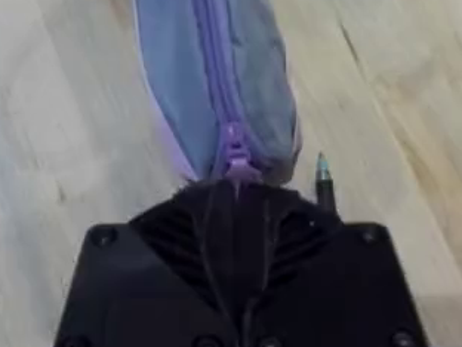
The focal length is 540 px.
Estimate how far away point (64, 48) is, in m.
0.365
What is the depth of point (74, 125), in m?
0.356
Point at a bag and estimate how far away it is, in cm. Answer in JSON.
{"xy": [208, 30], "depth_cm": 26.9}
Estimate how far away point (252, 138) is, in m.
0.267
